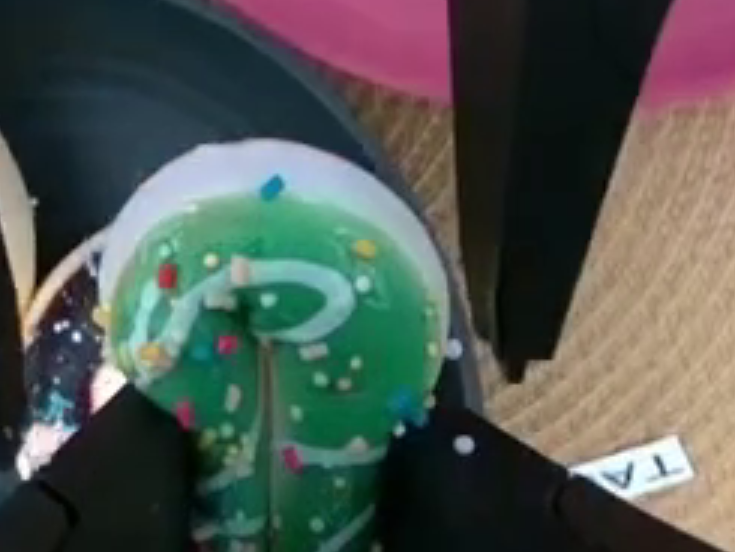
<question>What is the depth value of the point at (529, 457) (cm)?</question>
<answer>8.4 centimetres from the camera.</answer>
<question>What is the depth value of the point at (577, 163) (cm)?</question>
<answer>9.2 centimetres from the camera.</answer>
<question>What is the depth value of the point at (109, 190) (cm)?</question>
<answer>20.8 centimetres from the camera.</answer>
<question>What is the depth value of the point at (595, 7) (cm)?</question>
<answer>8.5 centimetres from the camera.</answer>
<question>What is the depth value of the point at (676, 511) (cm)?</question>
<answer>21.0 centimetres from the camera.</answer>
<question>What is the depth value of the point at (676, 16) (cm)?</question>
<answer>19.1 centimetres from the camera.</answer>
